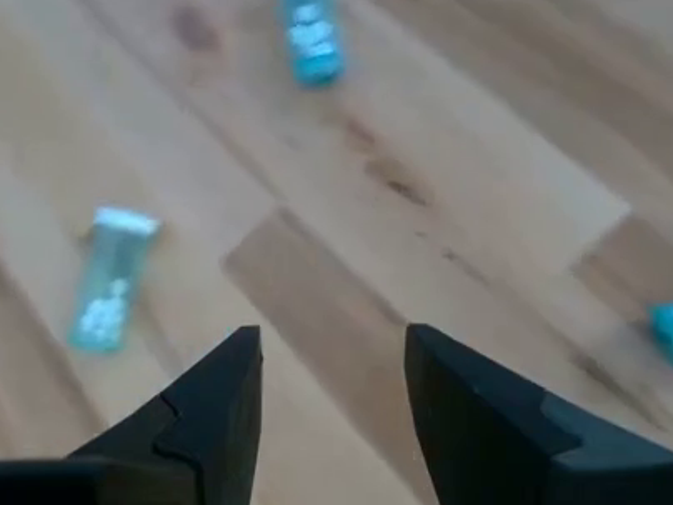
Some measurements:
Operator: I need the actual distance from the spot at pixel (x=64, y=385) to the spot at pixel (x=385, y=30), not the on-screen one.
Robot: They're about 219mm apart.
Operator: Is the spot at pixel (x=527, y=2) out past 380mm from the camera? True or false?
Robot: false
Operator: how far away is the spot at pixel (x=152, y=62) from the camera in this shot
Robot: It's 264mm away.
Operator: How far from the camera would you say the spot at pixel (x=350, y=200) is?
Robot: 229mm, roughly.
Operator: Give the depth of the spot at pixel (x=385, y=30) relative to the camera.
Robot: That's 238mm.
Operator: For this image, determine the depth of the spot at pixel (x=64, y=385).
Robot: It's 243mm away.
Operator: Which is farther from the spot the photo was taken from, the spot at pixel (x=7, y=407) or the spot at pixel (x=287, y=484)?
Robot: The spot at pixel (x=7, y=407) is the farther one.
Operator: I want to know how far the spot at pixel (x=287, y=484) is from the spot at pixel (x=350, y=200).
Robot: Around 118mm.
